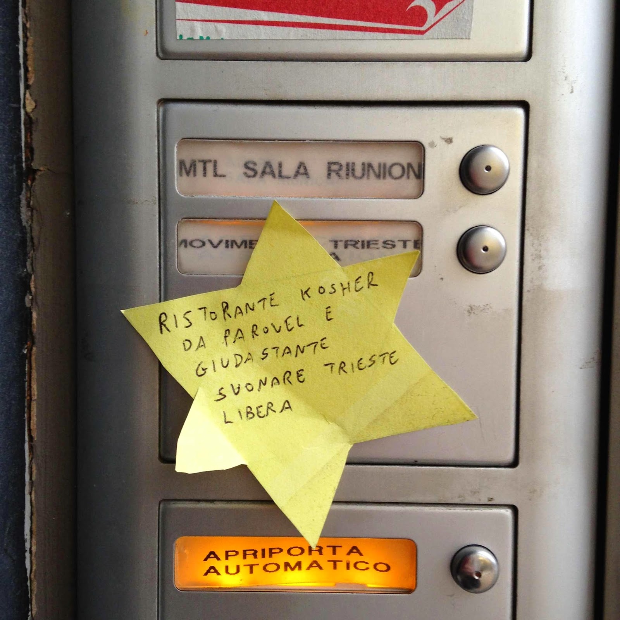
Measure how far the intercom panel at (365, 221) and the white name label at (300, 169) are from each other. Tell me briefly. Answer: approx 20 millimeters
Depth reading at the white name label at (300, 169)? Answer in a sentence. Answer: The white name label at (300, 169) sits about 213 millimeters away.
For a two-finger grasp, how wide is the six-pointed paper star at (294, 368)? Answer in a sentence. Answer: I'd estimate 87 millimeters.
